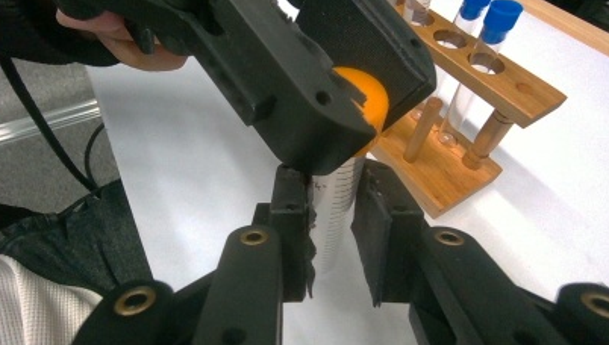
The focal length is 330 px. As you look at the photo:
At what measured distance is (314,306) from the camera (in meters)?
0.197

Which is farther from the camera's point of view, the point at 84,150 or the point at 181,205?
the point at 84,150

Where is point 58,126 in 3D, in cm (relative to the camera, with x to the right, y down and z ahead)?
(-86.0, -16.1, 112.7)

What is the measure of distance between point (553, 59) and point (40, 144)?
1.360 m

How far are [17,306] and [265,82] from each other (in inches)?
9.96

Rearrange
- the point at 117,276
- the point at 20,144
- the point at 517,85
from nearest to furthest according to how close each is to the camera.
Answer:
1. the point at 517,85
2. the point at 117,276
3. the point at 20,144

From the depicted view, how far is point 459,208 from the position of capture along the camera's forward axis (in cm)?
24.3

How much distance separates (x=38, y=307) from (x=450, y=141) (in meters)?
0.315

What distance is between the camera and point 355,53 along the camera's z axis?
0.082 meters

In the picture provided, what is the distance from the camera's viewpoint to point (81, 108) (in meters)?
1.180

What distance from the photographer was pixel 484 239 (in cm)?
22.9

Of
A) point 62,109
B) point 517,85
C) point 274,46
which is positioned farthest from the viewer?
point 62,109

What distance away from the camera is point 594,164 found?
275 millimetres

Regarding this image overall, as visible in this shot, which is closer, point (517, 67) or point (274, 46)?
point (274, 46)

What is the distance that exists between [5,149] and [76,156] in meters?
0.240

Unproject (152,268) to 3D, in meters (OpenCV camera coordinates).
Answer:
(-0.096, 0.061, 0.205)

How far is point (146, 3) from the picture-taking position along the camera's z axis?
6.7cm

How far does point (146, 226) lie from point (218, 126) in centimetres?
10.0

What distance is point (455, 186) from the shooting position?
23.6cm

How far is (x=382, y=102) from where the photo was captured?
0.251 feet

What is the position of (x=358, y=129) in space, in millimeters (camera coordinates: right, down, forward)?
(10, -8, 61)

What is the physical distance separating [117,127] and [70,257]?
115 mm

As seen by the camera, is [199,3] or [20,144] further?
[20,144]
